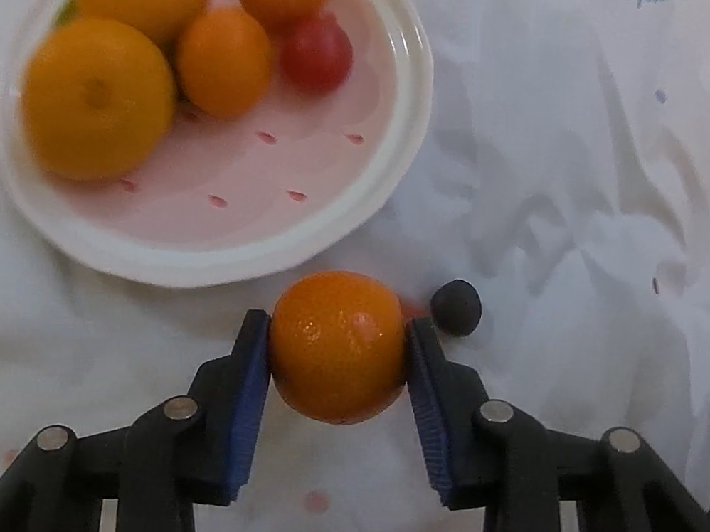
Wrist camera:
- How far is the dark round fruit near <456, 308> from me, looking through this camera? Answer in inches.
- 6.8 inches
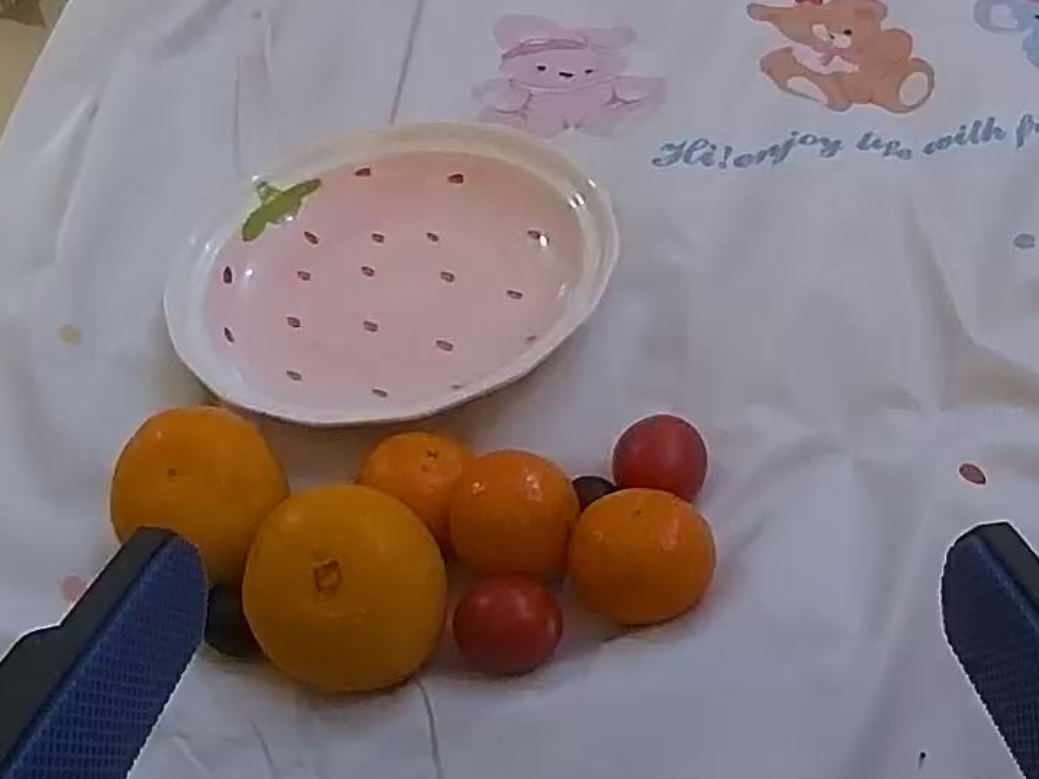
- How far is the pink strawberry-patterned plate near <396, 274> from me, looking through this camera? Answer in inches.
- 15.8 inches
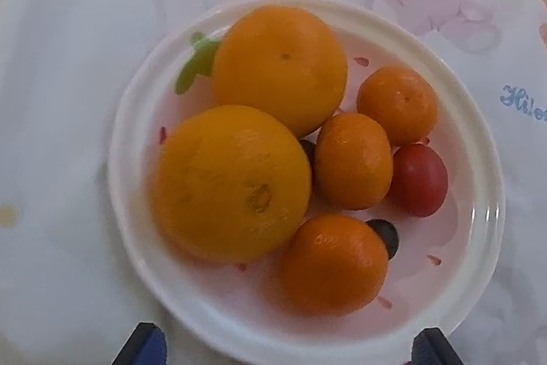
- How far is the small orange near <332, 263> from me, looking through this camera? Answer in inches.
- 6.1 inches
